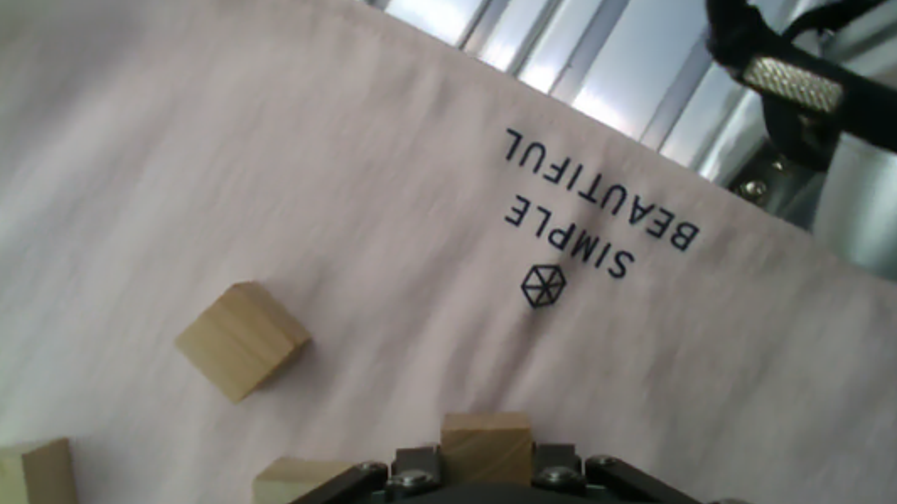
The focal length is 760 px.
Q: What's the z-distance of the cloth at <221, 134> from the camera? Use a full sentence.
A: Measured from the camera, the cloth at <221, 134> is 28.7 cm away.
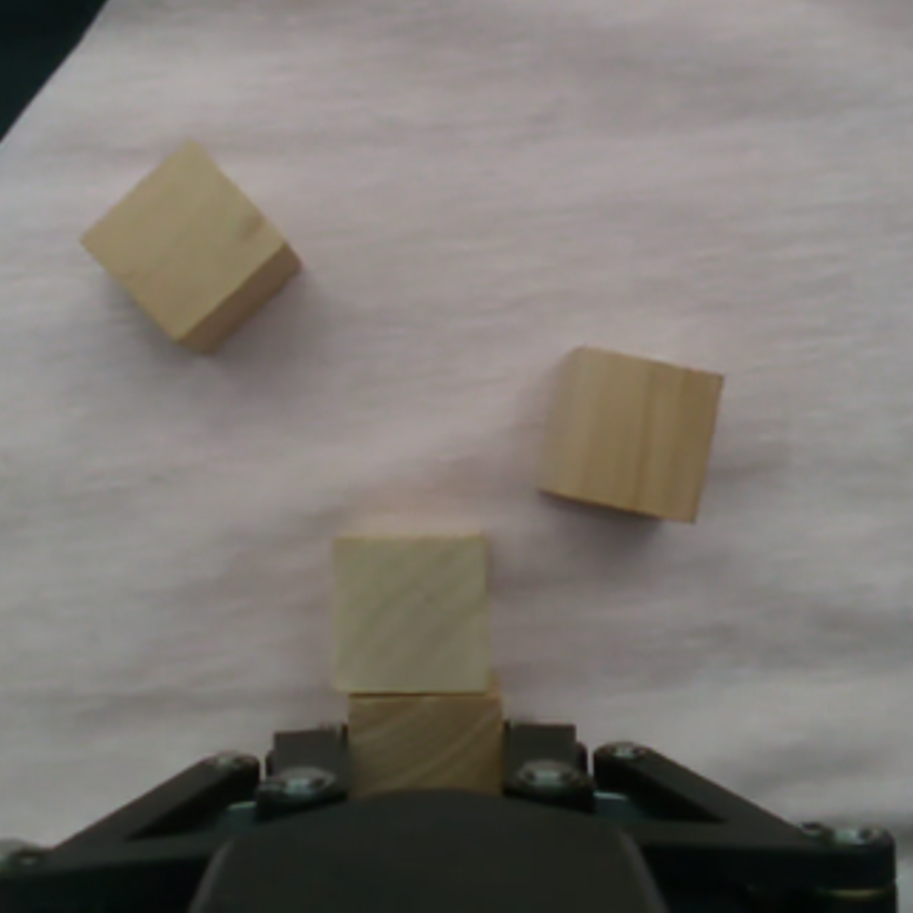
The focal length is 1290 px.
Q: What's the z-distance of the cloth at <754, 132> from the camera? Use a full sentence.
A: Measured from the camera, the cloth at <754, 132> is 28.4 cm away.
